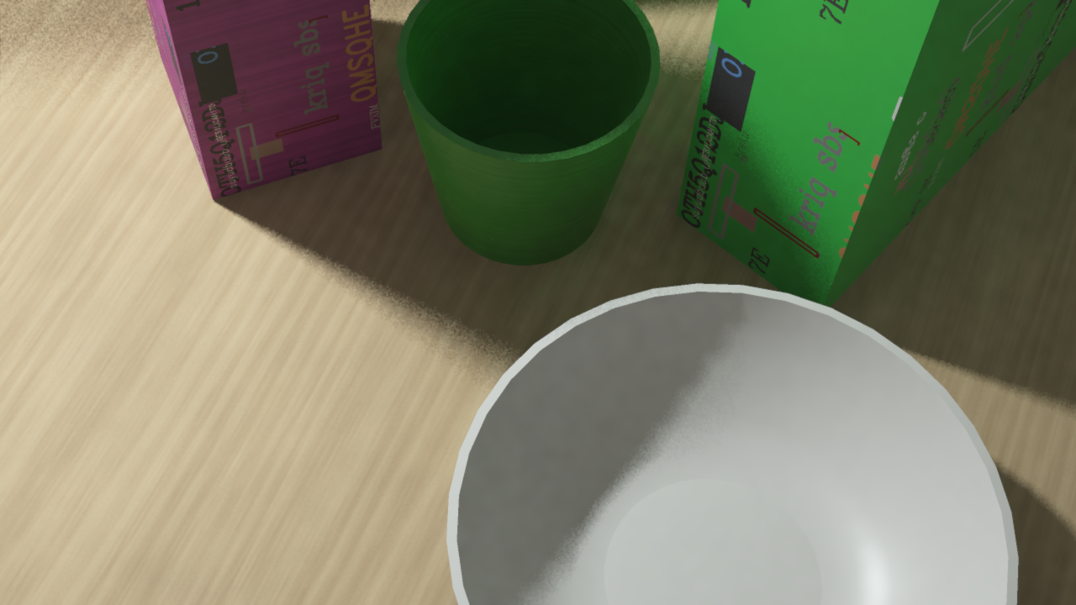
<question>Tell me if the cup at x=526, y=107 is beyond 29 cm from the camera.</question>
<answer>yes</answer>
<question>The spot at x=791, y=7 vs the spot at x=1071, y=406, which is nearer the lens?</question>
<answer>the spot at x=791, y=7</answer>
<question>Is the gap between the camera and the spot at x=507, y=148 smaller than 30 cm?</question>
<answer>no</answer>
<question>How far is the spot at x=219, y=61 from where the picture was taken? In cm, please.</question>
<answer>around 50.4 cm</answer>
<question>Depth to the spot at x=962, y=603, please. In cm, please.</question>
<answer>around 46.2 cm</answer>
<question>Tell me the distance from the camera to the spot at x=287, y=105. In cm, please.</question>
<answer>around 53.6 cm</answer>
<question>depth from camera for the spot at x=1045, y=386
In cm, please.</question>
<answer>around 53.6 cm</answer>
